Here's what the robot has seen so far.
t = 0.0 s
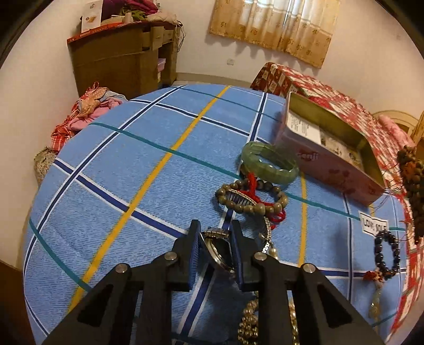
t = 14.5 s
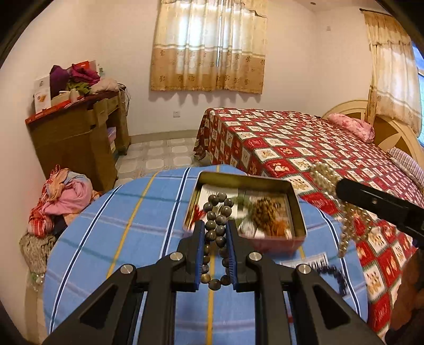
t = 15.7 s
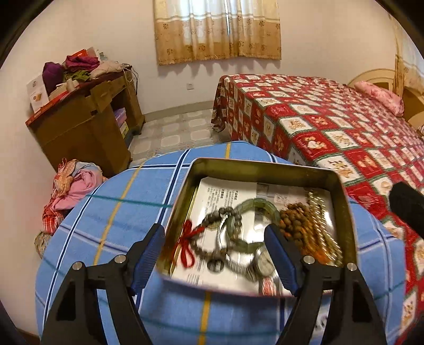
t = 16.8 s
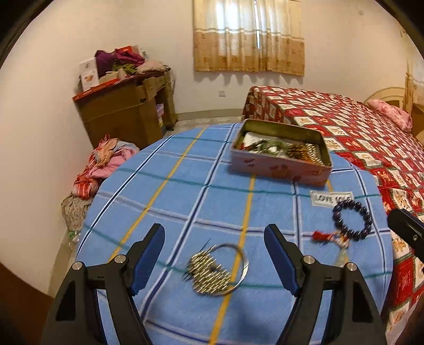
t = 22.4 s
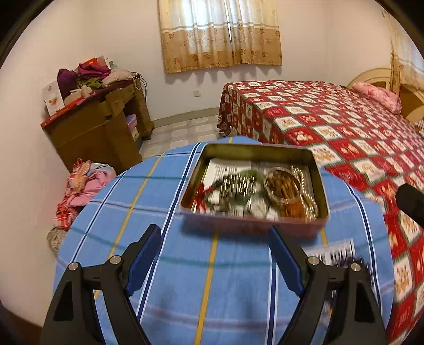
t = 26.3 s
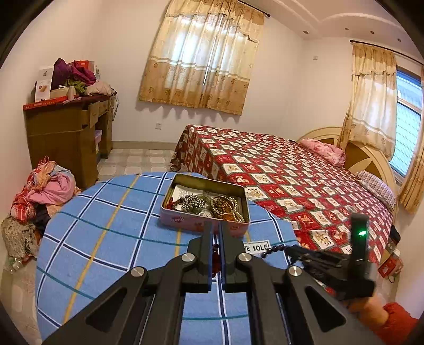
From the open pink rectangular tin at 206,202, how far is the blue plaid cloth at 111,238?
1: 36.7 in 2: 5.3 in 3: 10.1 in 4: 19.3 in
3
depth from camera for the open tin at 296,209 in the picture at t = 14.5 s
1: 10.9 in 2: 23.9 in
1
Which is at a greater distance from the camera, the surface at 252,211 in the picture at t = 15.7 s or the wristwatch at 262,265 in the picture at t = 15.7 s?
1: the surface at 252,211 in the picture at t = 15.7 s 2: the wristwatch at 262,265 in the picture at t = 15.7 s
1
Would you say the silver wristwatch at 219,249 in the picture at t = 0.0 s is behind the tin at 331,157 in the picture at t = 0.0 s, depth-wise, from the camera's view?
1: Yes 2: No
2
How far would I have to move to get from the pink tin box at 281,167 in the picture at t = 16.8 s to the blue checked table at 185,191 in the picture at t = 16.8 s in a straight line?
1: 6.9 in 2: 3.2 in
1
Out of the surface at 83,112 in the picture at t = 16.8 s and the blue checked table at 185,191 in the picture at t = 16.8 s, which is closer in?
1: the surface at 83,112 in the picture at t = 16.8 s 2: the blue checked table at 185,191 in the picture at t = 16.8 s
2
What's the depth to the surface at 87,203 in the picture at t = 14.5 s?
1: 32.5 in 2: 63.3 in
1
